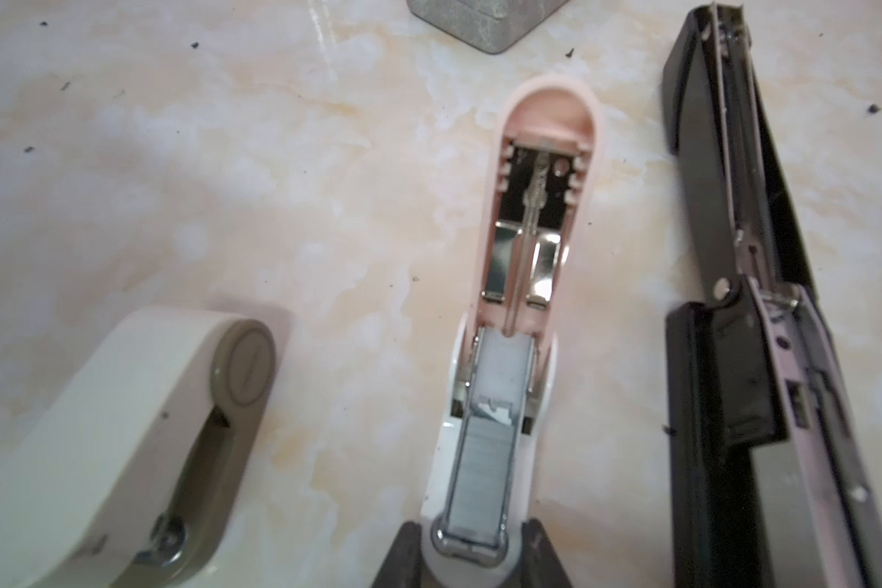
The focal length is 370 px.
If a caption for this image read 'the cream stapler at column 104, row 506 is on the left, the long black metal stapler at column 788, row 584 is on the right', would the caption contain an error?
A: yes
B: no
B
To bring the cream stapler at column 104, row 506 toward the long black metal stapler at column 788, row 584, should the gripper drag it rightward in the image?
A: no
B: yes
B
